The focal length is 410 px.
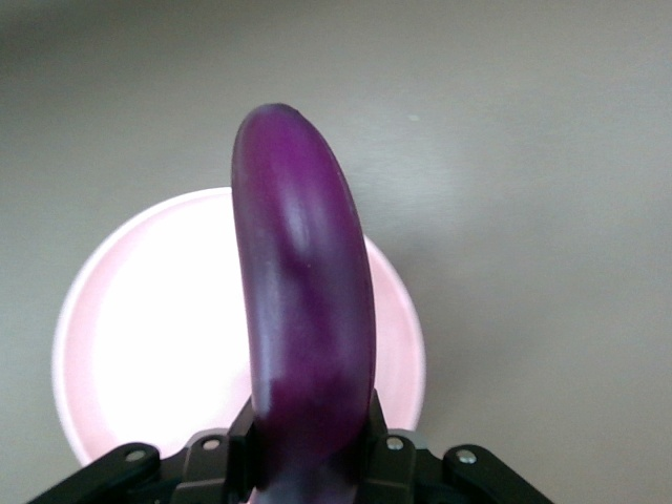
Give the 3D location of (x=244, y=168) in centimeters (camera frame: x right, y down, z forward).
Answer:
(-2.5, -2.4, 10.9)

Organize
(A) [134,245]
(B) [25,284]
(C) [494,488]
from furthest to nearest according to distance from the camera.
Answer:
(B) [25,284] → (A) [134,245] → (C) [494,488]

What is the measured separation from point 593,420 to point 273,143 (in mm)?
260

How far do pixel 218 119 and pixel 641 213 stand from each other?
0.26 meters

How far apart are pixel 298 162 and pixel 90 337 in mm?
188

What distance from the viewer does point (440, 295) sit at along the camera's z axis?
0.800ft

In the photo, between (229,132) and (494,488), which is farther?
(229,132)

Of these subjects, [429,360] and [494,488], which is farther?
[429,360]

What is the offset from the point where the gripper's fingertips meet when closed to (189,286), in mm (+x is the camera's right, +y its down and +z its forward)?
(-75, -45, 67)

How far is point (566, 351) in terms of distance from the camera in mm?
246

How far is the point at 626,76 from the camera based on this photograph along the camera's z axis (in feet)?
0.78

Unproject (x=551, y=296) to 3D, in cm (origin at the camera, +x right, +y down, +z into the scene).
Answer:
(12.8, 2.4, 24.4)

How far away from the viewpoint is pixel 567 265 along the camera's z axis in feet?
0.80

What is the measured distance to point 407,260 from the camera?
24.2cm

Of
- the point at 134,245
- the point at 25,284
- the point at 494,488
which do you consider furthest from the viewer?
the point at 25,284

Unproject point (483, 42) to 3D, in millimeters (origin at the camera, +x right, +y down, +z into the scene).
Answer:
(85, -126, 237)

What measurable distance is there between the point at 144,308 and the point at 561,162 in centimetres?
25.8

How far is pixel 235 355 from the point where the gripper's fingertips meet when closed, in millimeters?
85

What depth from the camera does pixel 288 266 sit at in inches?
4.04

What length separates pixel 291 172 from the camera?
10.4cm

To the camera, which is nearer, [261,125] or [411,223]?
[261,125]

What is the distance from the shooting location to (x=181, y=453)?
0.12 m

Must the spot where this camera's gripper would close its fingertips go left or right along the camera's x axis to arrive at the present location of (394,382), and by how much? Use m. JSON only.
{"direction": "right", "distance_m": 0.041}

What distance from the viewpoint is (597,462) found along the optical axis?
250 millimetres

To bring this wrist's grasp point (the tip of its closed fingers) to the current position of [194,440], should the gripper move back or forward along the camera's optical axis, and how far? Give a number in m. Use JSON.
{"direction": "back", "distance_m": 0.046}

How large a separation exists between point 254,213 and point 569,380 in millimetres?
233

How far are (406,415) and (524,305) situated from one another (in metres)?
0.10
